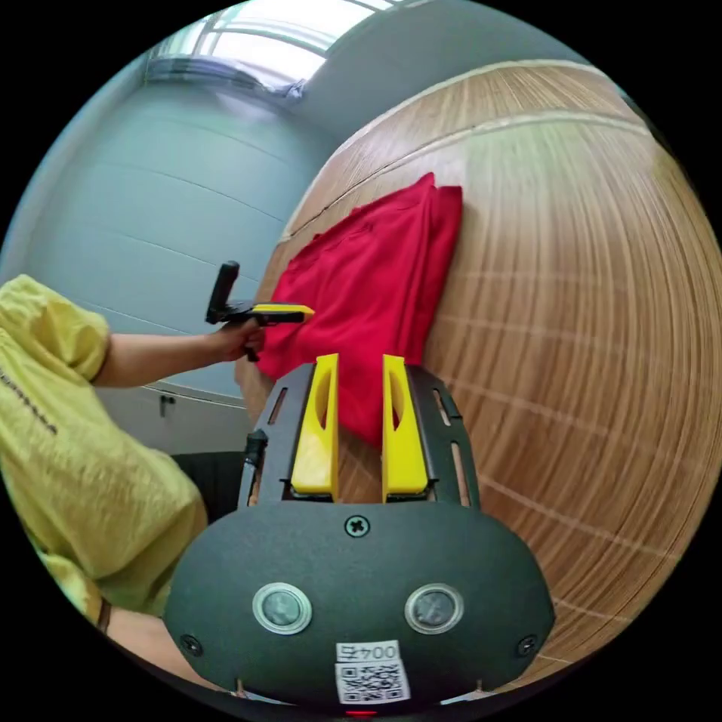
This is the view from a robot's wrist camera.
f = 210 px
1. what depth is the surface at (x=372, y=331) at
around 0.224 meters
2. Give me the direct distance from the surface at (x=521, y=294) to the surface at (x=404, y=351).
around 0.115 meters
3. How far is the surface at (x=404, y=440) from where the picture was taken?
around 0.072 meters
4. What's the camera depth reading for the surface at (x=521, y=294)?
around 0.135 meters
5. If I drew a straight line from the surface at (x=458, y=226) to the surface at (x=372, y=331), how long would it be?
around 0.150 meters
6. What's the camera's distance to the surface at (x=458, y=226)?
around 0.181 meters
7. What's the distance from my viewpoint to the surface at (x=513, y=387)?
around 0.127 meters
